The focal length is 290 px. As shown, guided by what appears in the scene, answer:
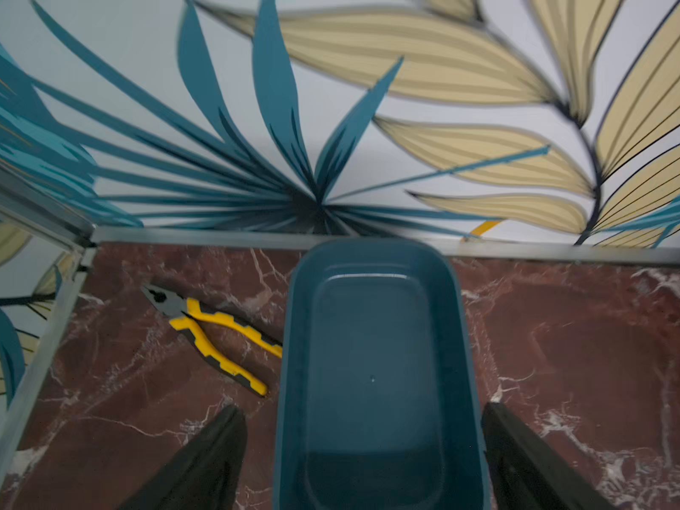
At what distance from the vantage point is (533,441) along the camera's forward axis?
0.231 feet

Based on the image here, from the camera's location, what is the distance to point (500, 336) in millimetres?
315

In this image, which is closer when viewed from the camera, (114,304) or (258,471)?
(258,471)

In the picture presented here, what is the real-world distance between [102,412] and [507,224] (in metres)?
0.478

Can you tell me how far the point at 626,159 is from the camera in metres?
0.238

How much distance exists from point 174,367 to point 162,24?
28.2cm

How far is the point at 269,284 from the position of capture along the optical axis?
1.131ft

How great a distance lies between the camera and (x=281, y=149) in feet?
0.842

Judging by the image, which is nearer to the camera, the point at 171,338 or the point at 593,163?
the point at 593,163

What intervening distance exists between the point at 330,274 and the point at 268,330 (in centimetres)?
8.9

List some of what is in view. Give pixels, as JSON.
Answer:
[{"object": "box", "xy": [375, 353]}]

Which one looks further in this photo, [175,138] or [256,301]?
[256,301]

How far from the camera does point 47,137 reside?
26.6 centimetres

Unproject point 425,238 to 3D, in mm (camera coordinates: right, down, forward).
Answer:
(116, -21, 377)

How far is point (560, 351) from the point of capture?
0.307 meters

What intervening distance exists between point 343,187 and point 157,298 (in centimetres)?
23.2

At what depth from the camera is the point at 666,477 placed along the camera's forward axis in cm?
26.0

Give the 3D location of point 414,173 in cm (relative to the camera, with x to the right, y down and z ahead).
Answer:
(7.3, -7.4, 27.1)
